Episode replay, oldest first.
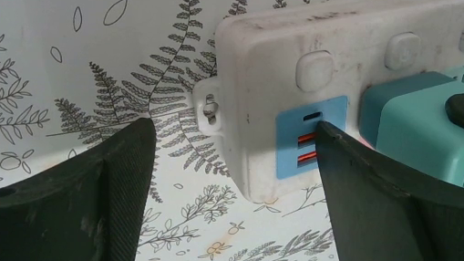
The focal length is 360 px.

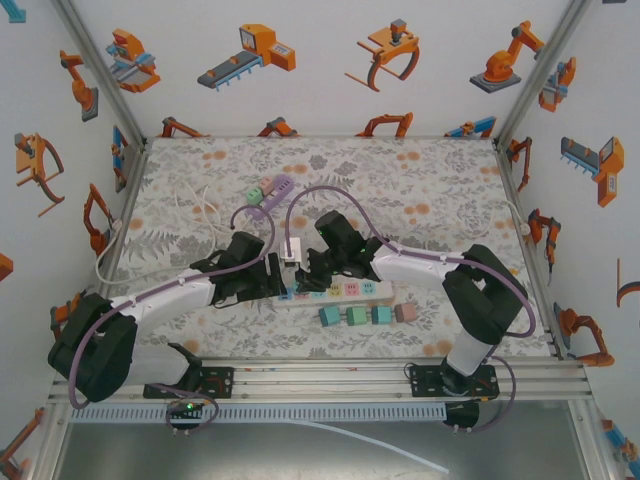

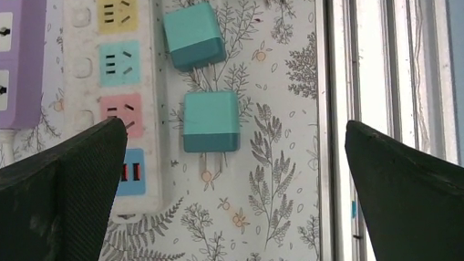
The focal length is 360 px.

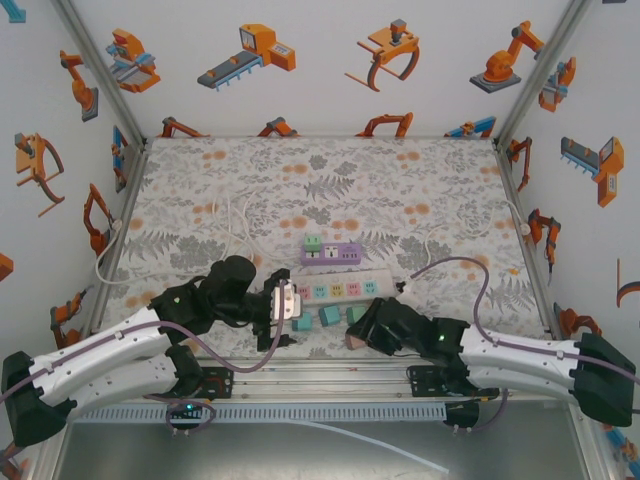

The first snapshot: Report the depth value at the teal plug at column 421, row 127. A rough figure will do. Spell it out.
Twelve centimetres
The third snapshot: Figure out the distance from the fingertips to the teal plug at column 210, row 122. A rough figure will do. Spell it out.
Twelve centimetres
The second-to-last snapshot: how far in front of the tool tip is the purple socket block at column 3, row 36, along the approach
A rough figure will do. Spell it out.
Fourteen centimetres
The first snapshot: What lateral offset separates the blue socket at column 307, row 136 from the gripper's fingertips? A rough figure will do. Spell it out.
Right by three centimetres
